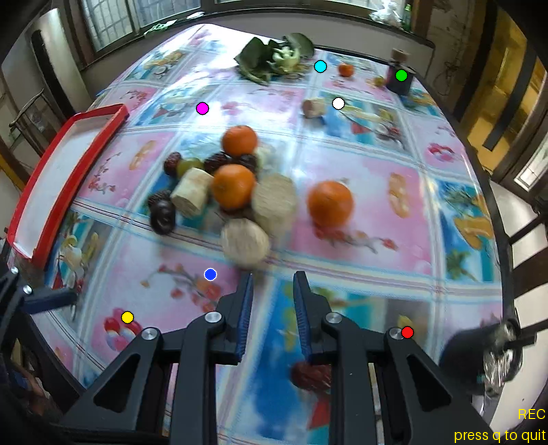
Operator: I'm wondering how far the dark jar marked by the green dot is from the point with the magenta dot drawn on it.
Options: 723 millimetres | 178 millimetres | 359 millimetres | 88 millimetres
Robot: 359 millimetres
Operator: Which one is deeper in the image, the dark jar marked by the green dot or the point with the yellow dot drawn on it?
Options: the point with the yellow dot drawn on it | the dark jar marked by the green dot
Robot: the dark jar marked by the green dot
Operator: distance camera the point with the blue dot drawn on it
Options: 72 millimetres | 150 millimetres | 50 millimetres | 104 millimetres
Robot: 150 millimetres
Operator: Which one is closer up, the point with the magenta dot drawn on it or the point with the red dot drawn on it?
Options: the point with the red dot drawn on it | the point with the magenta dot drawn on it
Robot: the point with the red dot drawn on it
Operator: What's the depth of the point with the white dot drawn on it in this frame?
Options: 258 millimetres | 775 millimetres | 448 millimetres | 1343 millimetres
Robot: 258 millimetres
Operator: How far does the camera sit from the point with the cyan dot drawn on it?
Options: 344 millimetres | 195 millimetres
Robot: 344 millimetres
